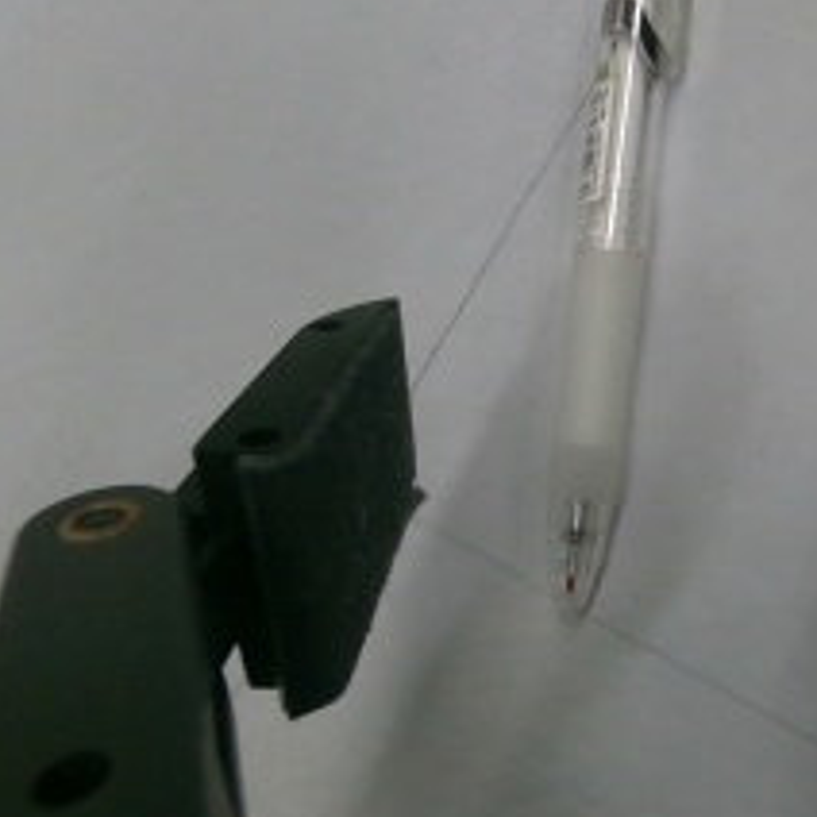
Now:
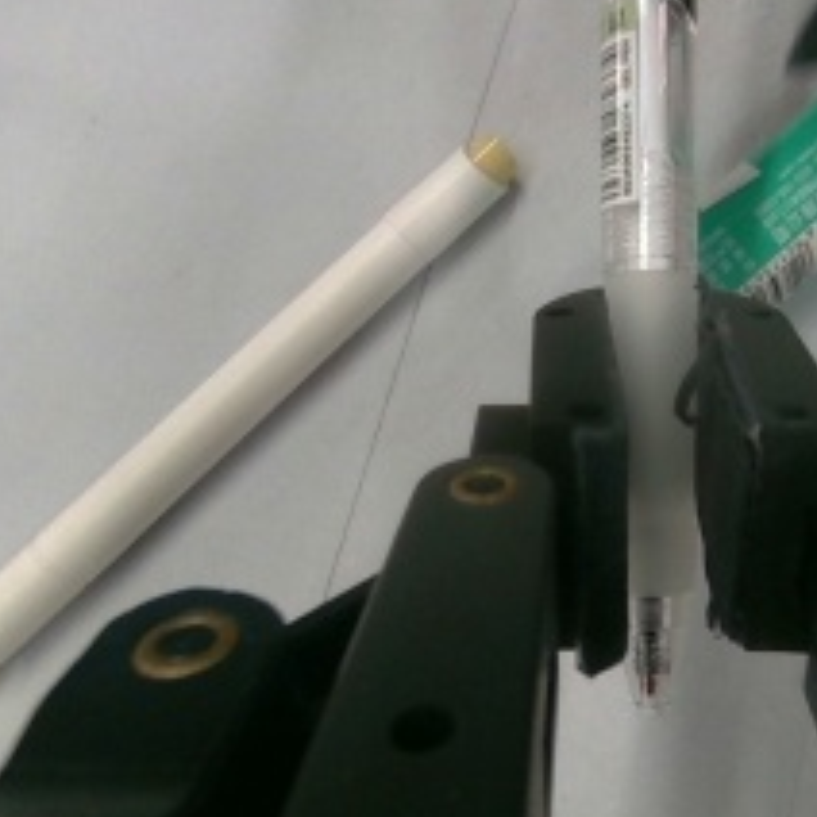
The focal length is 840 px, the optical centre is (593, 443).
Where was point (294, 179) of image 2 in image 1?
out of view
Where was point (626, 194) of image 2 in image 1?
moved
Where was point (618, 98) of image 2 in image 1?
moved
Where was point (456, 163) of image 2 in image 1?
out of view
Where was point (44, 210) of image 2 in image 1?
out of view
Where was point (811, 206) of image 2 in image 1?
out of view
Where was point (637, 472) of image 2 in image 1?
moved
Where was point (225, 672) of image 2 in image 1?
on the gripper
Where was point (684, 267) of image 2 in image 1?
moved
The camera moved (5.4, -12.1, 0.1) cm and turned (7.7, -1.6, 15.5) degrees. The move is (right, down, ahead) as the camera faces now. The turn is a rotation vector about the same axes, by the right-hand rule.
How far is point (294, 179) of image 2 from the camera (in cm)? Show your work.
Same point in image 1: out of view, so can't triangulate
Depth ≈ 18.2 cm
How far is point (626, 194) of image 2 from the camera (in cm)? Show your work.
Same point in image 1: it moved, so can't triangulate
Depth ≈ 9.5 cm
